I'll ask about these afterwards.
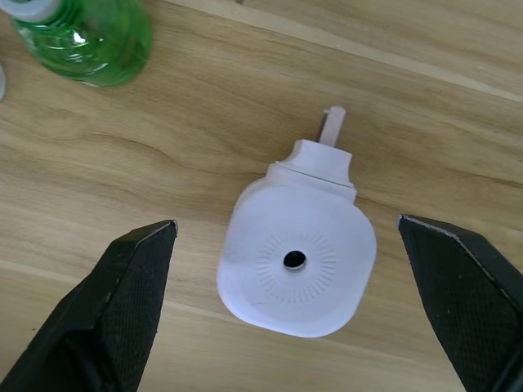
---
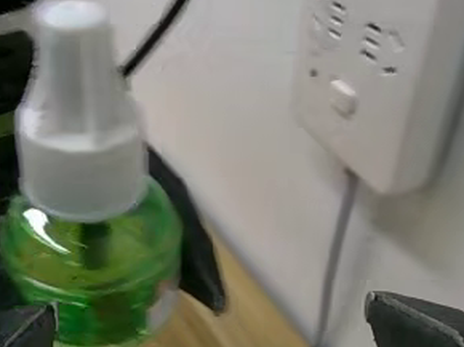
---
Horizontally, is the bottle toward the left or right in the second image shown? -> Left.
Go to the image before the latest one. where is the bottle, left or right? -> Left.
